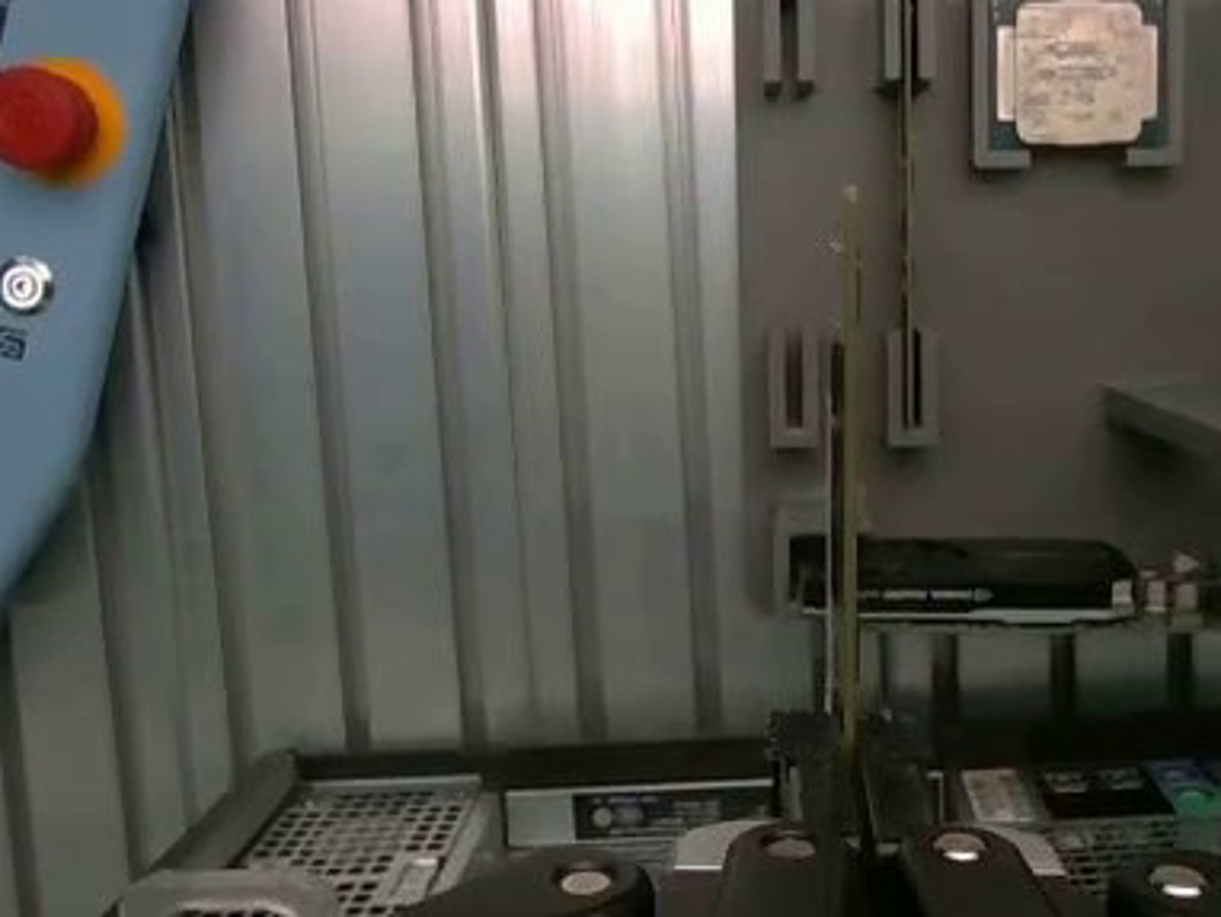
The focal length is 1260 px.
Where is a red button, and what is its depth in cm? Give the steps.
Pixel: (36, 119)
Edge pixels: (14, 167), (60, 76)
Size in the image = √((60 - 14)² + (167 - 76)²) = 102 px
Real size ≈ 2.9 cm
Depth = focal length · real size / size in the image = 1260 · 2.9 / 102 = 35.8 cm
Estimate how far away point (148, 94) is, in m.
0.368
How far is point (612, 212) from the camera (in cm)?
40.7
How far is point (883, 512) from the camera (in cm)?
40.7
